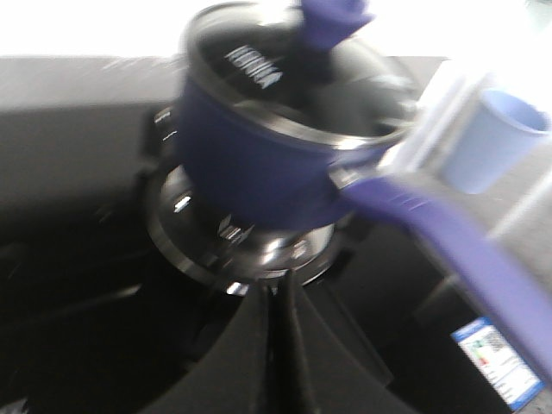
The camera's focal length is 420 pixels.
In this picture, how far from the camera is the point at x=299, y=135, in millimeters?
229mm from the camera.
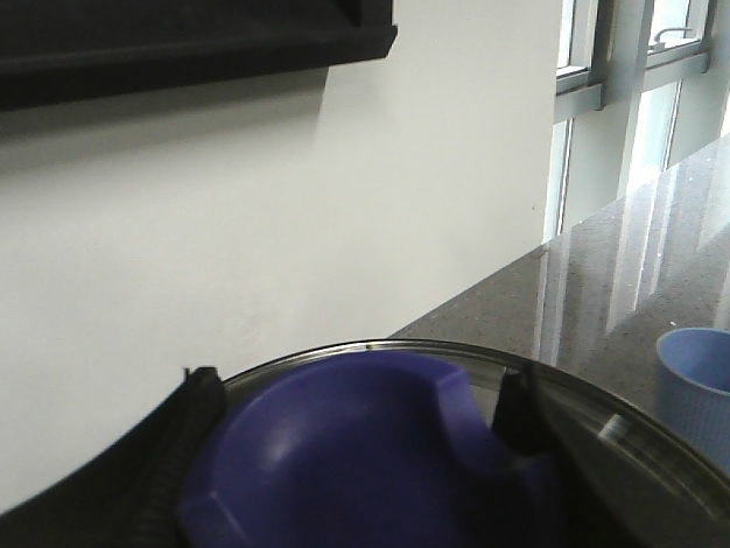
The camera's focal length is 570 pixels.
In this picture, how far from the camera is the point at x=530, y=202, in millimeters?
760mm from the camera.
